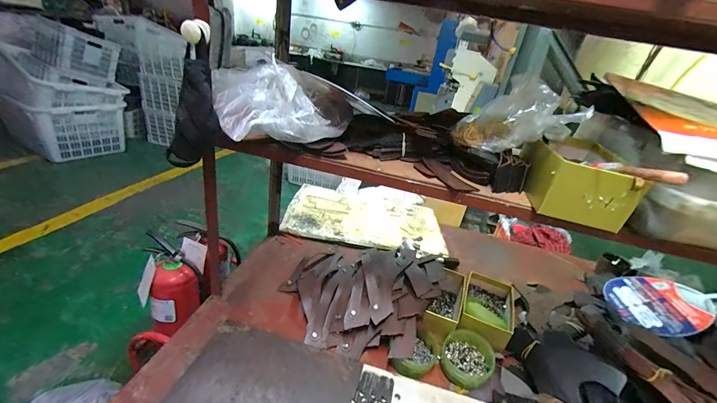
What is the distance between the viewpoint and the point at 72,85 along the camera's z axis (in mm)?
1873

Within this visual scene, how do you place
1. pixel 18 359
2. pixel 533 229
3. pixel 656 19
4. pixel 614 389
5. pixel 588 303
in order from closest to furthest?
pixel 656 19
pixel 614 389
pixel 588 303
pixel 18 359
pixel 533 229

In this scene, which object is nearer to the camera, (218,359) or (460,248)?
(218,359)

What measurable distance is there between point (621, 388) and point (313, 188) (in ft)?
3.28

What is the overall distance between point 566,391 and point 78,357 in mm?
1316

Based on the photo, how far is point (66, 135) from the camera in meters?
1.88

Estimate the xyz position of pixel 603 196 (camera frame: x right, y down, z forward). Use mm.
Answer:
(336, -6, 423)

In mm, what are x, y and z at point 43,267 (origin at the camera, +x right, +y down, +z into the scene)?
(-1212, 253, 1185)

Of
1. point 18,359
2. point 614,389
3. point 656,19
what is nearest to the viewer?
point 656,19

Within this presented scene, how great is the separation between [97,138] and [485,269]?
8.321 feet

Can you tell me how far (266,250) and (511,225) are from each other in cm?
118.7

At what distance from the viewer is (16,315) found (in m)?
1.05

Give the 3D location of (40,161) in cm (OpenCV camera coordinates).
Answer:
(-186.1, -23.4, 180.1)

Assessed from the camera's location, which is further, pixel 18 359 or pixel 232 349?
pixel 18 359

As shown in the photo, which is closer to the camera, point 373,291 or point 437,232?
point 373,291

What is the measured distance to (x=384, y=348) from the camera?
67.2 cm

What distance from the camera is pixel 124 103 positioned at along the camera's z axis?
2.30m

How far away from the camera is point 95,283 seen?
47.22 inches

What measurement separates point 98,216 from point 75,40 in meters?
1.14

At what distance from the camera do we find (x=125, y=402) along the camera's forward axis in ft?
1.62

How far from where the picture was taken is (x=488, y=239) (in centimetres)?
109.7

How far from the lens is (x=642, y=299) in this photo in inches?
32.59

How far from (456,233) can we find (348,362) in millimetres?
674
